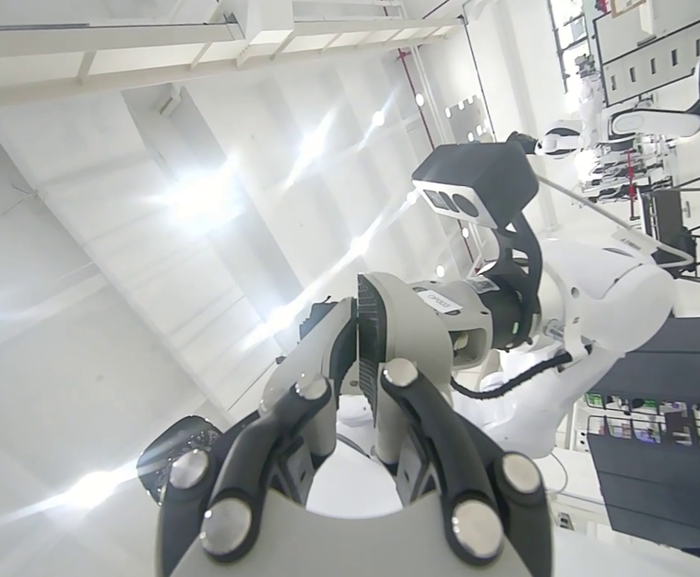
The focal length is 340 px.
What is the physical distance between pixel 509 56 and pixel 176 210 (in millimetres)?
5857

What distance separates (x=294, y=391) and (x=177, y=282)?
10.719ft

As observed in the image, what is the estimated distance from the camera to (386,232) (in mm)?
5558

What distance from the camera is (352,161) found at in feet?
17.098

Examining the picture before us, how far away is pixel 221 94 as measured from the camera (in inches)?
142.87

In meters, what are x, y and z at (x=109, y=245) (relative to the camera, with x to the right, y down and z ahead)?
(-1.840, -0.328, 2.575)

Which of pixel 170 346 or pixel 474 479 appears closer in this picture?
pixel 474 479

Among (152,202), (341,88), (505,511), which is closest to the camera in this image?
(505,511)

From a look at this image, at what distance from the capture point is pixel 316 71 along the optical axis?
4761mm

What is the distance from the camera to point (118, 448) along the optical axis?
266.1 cm

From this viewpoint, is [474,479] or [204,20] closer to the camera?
[474,479]

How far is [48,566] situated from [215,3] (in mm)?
4266

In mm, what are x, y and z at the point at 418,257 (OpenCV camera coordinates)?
(1297, -572, 6293)

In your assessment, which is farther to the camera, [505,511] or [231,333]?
[231,333]

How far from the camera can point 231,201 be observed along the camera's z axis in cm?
357.1

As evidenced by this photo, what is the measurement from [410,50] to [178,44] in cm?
504.2

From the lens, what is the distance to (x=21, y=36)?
5.945 ft

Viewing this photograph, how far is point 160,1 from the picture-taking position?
10.330 ft

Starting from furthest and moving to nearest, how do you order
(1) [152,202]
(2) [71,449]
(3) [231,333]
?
(3) [231,333] > (1) [152,202] > (2) [71,449]

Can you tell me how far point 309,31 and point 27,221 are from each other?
3222 millimetres

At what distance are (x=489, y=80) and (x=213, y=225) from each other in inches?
214.16

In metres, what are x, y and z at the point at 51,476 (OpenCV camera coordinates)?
(-2.072, 1.308, 2.340)

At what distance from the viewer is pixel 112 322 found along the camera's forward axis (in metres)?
2.750
